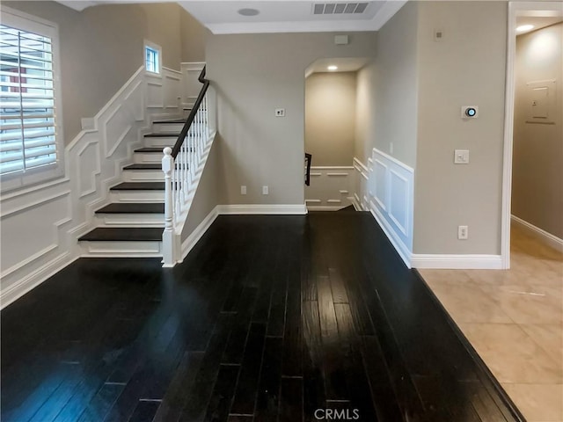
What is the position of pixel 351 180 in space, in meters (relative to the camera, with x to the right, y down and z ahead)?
(1.27, -0.55, 8.45)

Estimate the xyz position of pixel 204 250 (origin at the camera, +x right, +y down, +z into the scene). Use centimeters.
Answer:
(-81, 41, 489)

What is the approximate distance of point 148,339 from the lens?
9.80 feet

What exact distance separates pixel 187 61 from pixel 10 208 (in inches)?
204

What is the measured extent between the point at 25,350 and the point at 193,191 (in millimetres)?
2717

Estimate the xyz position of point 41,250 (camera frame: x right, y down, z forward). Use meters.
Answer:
(-2.07, 0.34, 4.00)

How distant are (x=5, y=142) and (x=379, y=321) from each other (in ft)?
10.1

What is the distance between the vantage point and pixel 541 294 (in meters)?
3.72

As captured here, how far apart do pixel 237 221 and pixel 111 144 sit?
1865 millimetres

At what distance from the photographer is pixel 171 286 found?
3898mm

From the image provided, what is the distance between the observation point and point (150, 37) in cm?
670

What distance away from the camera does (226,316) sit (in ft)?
10.9

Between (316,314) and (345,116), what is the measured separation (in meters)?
5.54

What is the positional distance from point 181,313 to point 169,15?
5.70 metres

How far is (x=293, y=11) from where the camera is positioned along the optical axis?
5391 millimetres

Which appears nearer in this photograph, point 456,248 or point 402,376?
point 402,376

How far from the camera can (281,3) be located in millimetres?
5008

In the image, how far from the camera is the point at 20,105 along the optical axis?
3.64 meters

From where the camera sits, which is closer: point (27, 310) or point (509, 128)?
point (27, 310)

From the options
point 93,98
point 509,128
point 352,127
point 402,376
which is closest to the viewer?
point 402,376

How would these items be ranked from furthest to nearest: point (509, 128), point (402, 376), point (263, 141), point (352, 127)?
point (352, 127)
point (263, 141)
point (509, 128)
point (402, 376)

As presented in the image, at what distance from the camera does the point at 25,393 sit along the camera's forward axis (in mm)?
2408
